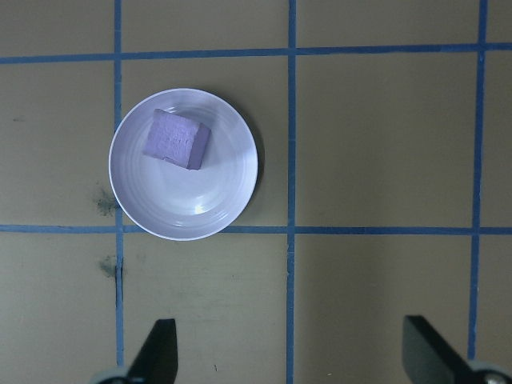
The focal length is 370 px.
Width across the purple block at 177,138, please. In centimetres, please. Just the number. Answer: 7.1
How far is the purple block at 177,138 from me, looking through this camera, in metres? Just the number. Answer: 0.447
